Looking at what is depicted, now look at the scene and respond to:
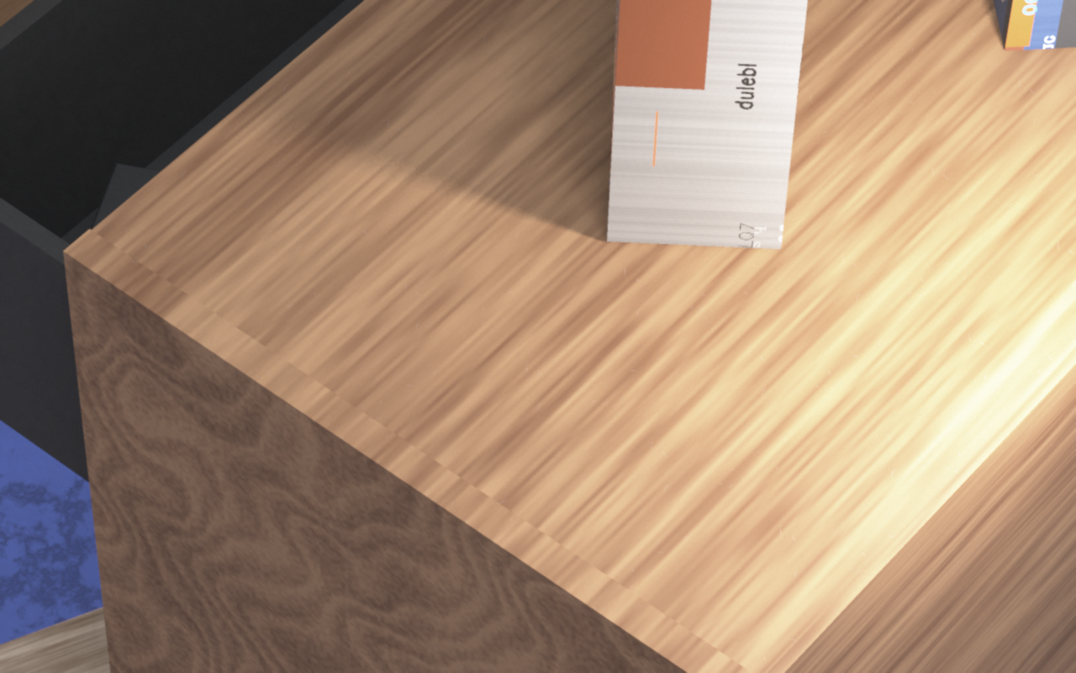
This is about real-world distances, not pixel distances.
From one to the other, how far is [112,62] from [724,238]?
297 millimetres

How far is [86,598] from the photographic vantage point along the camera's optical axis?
9.194 feet

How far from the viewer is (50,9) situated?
1.432 m

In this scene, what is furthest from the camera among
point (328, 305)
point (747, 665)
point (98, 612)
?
point (98, 612)

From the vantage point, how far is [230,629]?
139.7 centimetres

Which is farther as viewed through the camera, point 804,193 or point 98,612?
point 98,612

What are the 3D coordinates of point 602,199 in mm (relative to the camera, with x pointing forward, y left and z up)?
(1321, -22, 46)

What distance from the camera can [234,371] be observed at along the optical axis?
1273 millimetres

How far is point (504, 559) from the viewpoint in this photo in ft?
4.039

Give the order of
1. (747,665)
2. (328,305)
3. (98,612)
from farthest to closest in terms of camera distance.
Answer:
(98,612)
(328,305)
(747,665)

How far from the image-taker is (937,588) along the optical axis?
128.6cm

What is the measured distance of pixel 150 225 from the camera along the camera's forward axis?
1309 millimetres

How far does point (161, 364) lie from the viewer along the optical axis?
1304 millimetres

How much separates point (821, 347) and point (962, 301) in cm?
5.2

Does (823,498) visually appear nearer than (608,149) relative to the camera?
Yes

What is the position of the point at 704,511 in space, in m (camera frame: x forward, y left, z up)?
(1.238, -0.053, -0.056)

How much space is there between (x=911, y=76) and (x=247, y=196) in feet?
0.774

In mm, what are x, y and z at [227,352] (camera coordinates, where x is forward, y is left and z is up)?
(1275, 101, -5)

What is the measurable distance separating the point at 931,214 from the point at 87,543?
5.227ft

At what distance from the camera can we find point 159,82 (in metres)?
1.522

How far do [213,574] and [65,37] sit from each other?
0.710 ft

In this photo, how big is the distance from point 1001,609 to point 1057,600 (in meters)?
0.061
